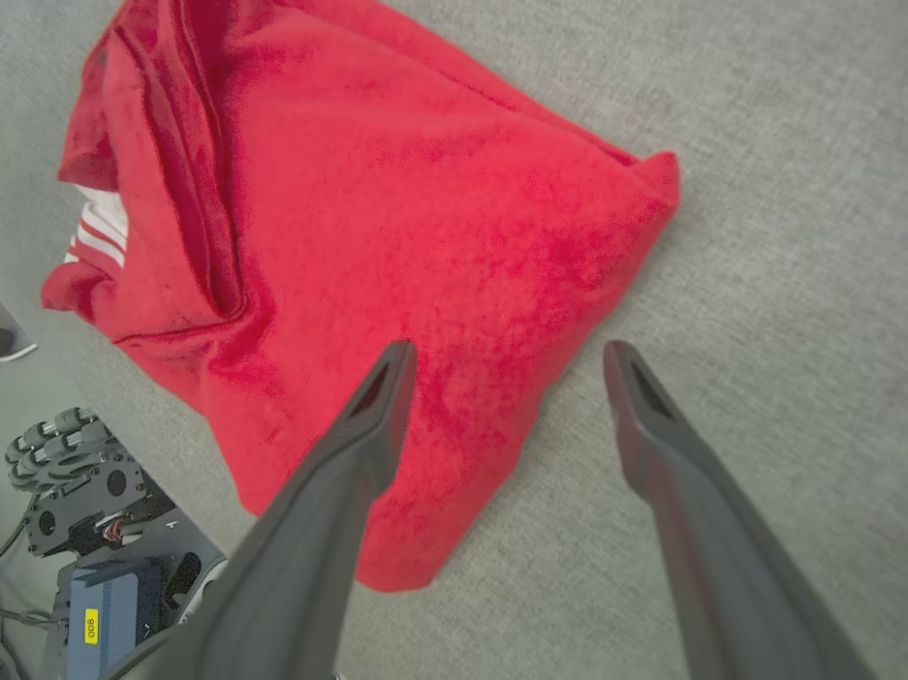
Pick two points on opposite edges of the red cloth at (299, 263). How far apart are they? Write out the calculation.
Actual span: about 15.6 cm
Edge pixels: (204, 415), (441, 40)
Apparent span = sqrt((441 - 204)^2 + (415 - 40)^2) = 444 px
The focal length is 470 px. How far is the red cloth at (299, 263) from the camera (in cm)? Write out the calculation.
Distance from the camera = focal length * actual span / apparent span = 470 * 15.6 / 444 = 16.5 cm
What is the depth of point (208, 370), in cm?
16.2
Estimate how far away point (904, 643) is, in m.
0.125
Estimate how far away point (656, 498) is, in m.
0.079
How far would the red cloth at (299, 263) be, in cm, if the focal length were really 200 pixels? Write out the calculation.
Distance from the camera = focal length * actual span / apparent span = 200 * 15.6 / 444 = 7.0 cm
